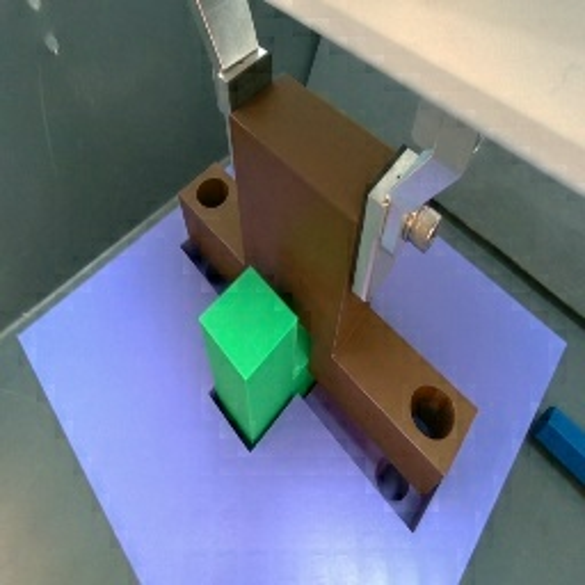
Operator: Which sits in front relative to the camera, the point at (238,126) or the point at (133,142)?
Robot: the point at (238,126)
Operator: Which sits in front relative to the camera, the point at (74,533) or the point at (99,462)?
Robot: the point at (99,462)
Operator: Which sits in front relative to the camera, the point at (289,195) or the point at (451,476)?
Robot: the point at (289,195)
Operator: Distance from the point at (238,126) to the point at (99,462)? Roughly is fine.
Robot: 136mm
